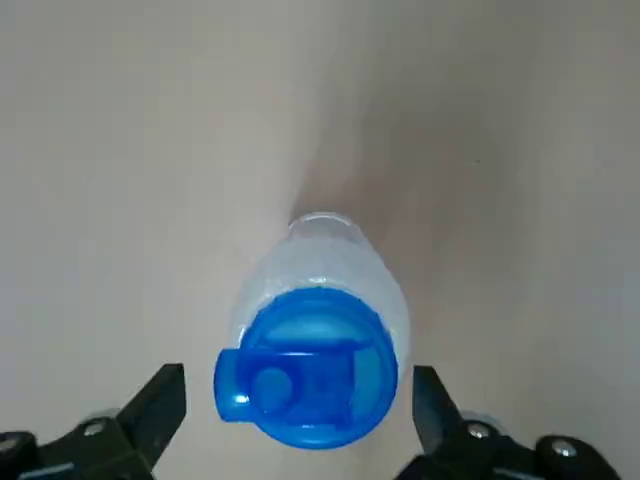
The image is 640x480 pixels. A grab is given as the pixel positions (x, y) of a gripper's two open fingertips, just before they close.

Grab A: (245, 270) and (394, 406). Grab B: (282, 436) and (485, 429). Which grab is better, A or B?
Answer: A

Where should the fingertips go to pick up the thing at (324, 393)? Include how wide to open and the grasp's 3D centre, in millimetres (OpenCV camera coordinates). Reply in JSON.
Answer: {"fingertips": [[210, 339], [424, 338]], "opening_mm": 90, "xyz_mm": [-2, 39, 163]}

